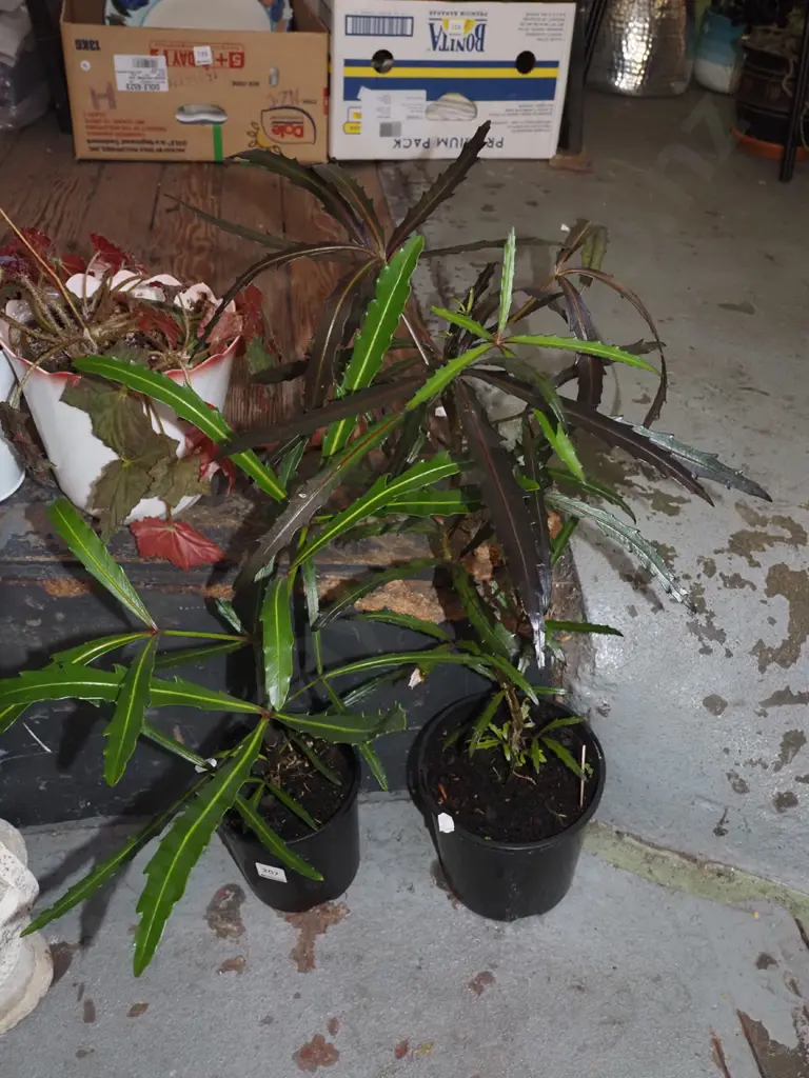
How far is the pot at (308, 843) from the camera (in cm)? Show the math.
Edge pixels: (323, 745), (323, 904)
Real span ~ 15.2 cm
Span in the image = 904 - 745 = 159 px
Focal length ~ 1000 px
Distance = focal length * real span / span in the image = 1000 * 15.2 / 159 = 95.6 cm
